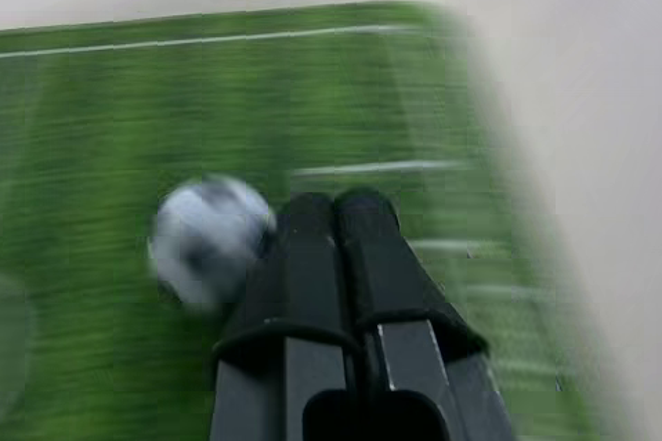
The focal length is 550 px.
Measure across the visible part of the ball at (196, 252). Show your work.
Actual span: about 2.6 cm
Edge pixels: (173, 293), (238, 180)
Span in pixels = sqrt((238 - 173)^2 + (293 - 180)^2) = 130 px
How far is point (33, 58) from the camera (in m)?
0.160
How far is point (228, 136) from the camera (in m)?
0.137
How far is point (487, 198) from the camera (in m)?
0.121
